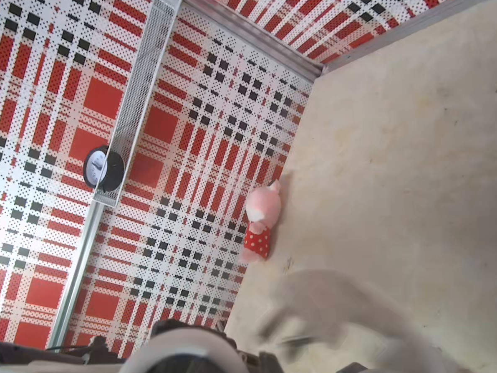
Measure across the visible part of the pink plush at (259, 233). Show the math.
True span ≈ 17.1 cm
Opposite edges: (256, 261), (265, 187)
Apparent span = √((265 − 256)² + (261 − 187)²) = 75 px
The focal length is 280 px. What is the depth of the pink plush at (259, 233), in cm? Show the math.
Depth = focal length × true span ÷ apparent span = 280 × 17.1 ÷ 75 = 63.8 cm
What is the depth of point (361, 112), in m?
0.54
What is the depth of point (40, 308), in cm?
71.7
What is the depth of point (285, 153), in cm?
83.9
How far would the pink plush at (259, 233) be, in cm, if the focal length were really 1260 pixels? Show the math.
Depth = focal length × true span ÷ apparent span = 1260 × 17.1 ÷ 75 = 287.3 cm
